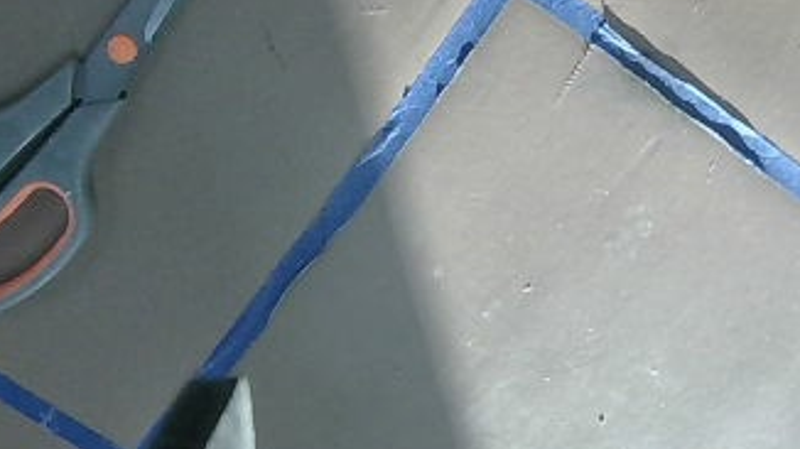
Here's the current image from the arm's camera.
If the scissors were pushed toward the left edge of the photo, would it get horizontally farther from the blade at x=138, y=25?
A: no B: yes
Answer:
B
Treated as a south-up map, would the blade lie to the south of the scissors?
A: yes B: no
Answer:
A
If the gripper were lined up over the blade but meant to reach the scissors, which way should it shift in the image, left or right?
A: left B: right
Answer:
A
